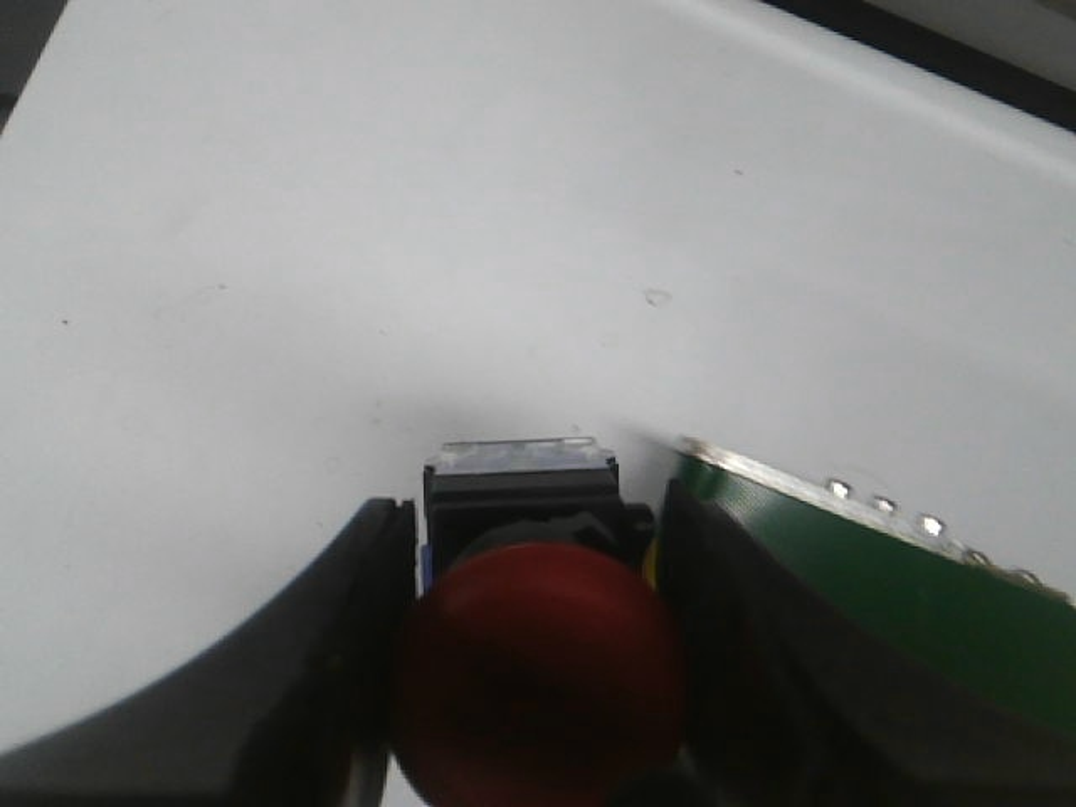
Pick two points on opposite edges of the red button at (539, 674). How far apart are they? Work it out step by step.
Real span ≈ 3.6 cm
Edges: (395, 674), (681, 674)
Span in the image = 681 − 395 = 286 px
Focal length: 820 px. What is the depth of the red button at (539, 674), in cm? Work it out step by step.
Depth = focal length × real span ÷ span in the image = 820 × 3.6 ÷ 286 = 10.3 cm
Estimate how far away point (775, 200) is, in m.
0.302
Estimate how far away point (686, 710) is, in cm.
10.6
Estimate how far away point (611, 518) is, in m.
0.130
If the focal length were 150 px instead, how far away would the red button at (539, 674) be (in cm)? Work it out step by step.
Depth = focal length × real span ÷ span in the image = 150 × 3.6 ÷ 286 = 1.9 cm
